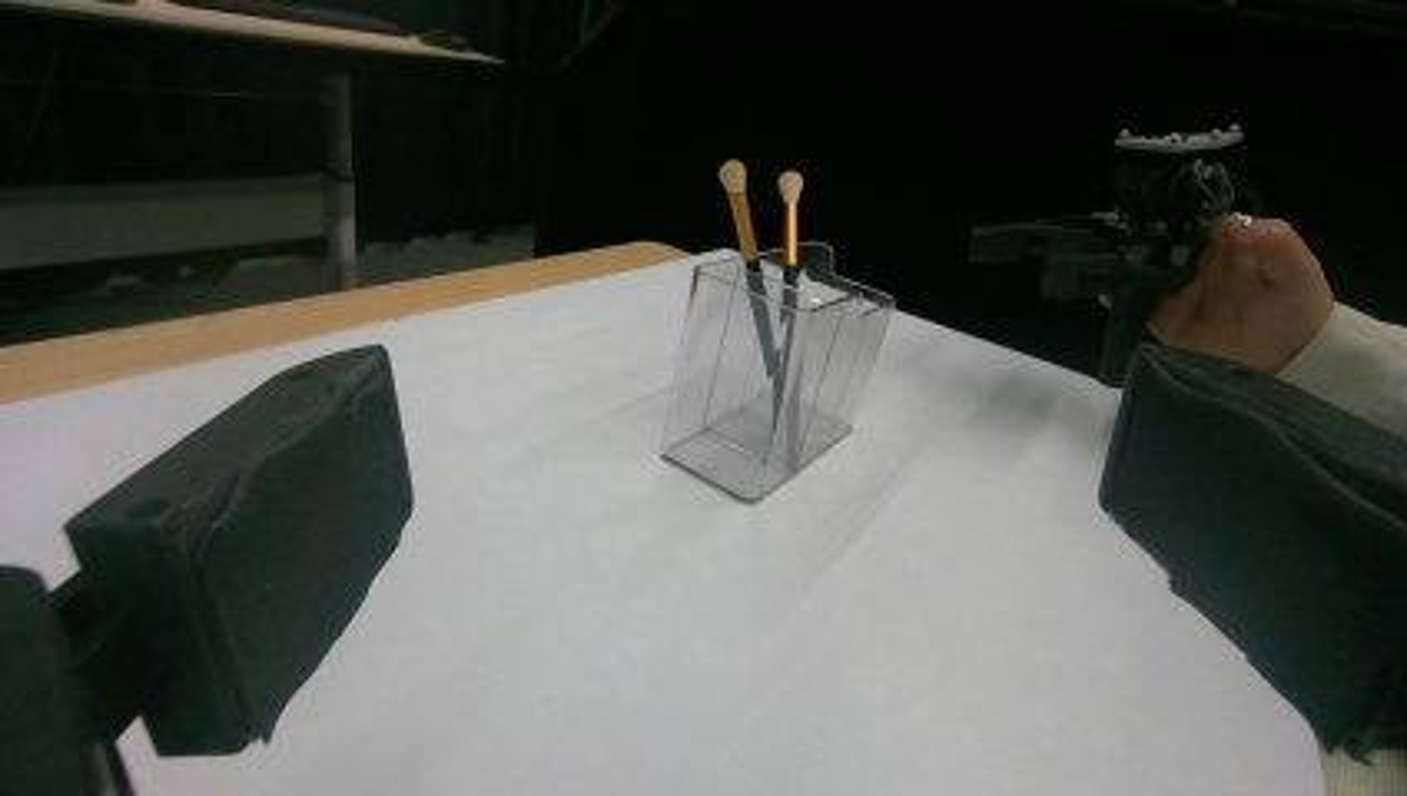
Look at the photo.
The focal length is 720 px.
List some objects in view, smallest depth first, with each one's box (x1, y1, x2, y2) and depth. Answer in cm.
- clear plastic holder: [660, 242, 896, 501], 32.1 cm
- makeup brush: [777, 169, 803, 282], 39.7 cm

